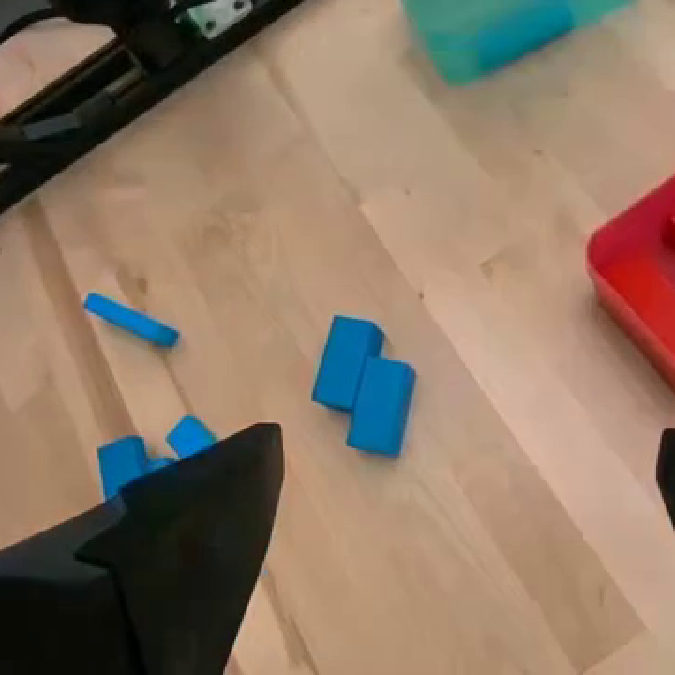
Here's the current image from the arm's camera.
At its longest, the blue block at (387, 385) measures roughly 6.1 cm.
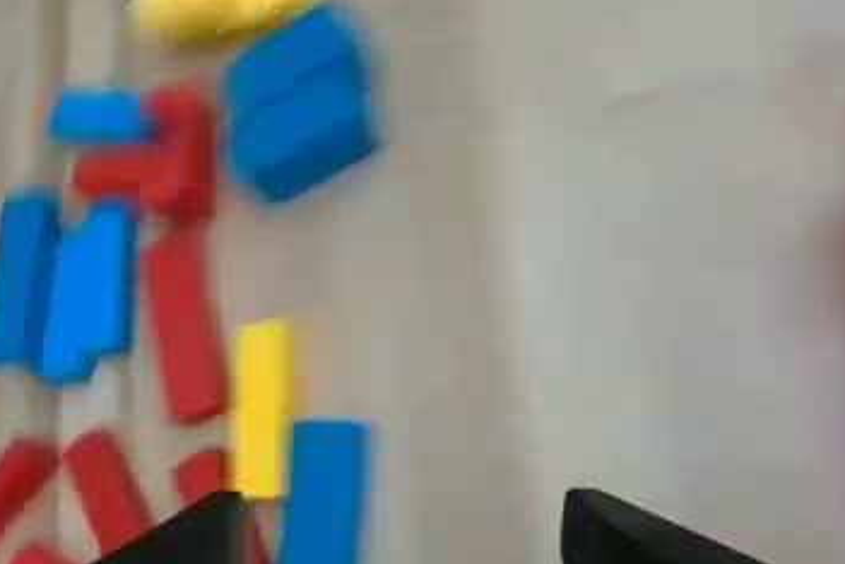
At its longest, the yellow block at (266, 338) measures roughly 7.5 cm.
